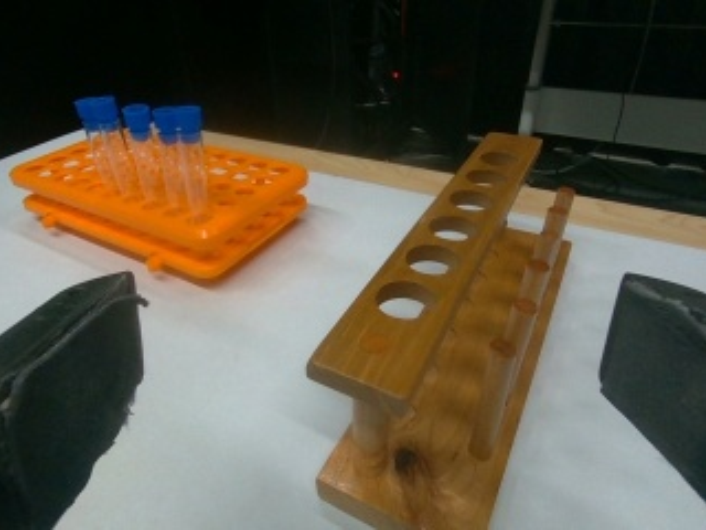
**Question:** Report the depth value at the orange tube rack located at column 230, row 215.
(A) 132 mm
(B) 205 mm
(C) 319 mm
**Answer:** C

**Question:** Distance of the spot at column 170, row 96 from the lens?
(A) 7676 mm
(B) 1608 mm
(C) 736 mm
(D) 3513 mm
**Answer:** B

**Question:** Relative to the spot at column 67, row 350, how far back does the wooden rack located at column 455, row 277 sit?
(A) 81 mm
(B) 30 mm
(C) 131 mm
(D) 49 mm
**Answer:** C

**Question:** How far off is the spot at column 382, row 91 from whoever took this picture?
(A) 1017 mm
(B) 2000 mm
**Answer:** B

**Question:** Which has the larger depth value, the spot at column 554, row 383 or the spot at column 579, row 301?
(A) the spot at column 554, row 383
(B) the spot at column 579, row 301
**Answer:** B

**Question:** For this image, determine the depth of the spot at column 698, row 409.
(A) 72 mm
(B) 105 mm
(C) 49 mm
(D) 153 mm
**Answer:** A

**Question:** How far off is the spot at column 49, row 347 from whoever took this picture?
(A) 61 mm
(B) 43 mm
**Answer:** A

